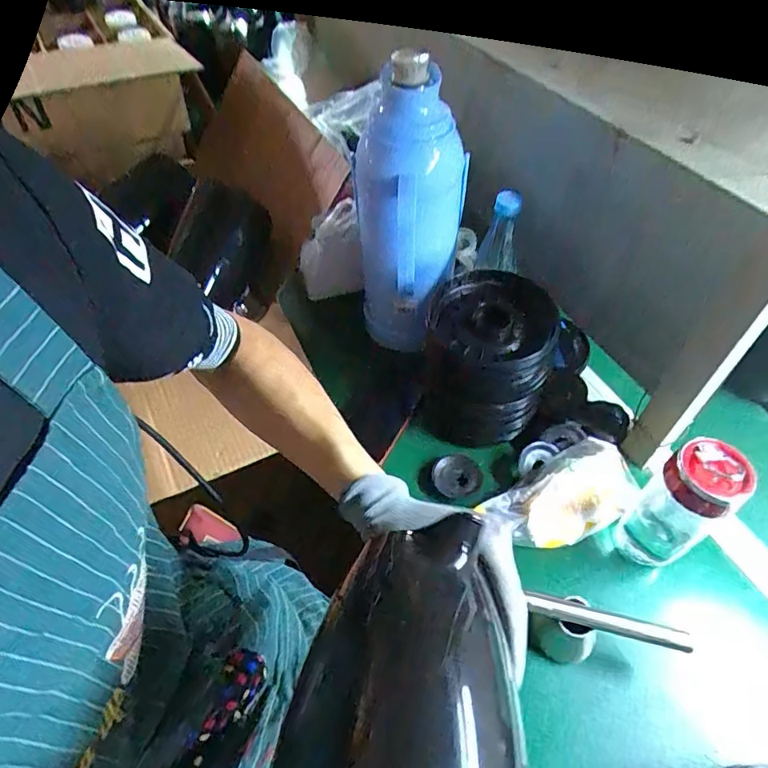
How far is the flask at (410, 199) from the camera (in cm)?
62.1
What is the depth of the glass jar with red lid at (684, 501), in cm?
52.2
